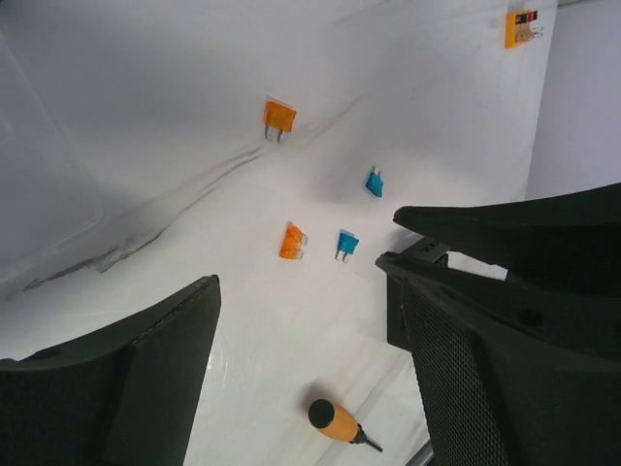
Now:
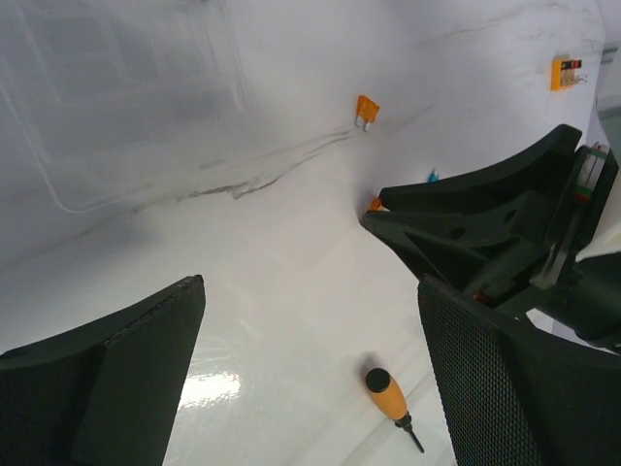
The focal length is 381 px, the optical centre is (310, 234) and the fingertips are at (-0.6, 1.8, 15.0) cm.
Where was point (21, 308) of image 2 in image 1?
out of view
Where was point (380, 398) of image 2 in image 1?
[326, 431]
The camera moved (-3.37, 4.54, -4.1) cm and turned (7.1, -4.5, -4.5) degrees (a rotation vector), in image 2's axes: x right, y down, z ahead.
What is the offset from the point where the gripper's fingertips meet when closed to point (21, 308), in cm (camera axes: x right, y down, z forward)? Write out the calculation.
Match in image 1: out of view, so can't triangulate
Estimated depth ≈ 13.6 cm
Right of the camera ≈ -10.5 cm
Down from the camera ≈ 2.7 cm
From the fingertips = (right, down, depth) - fingertips = (-10.5, 2.7, 13.6) - (-0.6, 1.8, 15.0) = (-9.9, 0.9, -1.4) cm
Would closing now pinch that exact spot? no
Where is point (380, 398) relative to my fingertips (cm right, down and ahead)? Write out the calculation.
Match in image 1: (326, 431)
Lens distortion: small
With the camera's turn undone = (326, 431) rotated by (-7.1, 4.5, 4.5) degrees = (340, 498)
Shift in y = 498 - 398 = 100 px
Pixels from centre = 498 - 234 = 264 px
Depth = (focal length × move down - pixels from centre × move ahead) / shift = (381 × 4.54 - 264 × (-4.1)) / 100 = (1729.74 - (-1082.4)) / 100 = 2812.14 / 100 = 28.1 cm
Right of the camera = (x - centre x) × depth / focal length = (380 - 310) × 28.1 / 381 = 5.2 cm
Down from the camera = (y - centre y) × depth / focal length = (398 - 234) × 28.1 / 381 = 12.1 cm
From the fingertips = (right, down, depth) - fingertips = (5.2, 12.1, 28.1) - (-0.6, 1.8, 15.0) = (5.8, 10.3, 13.1) cm
Would closing now pinch that exact spot? no
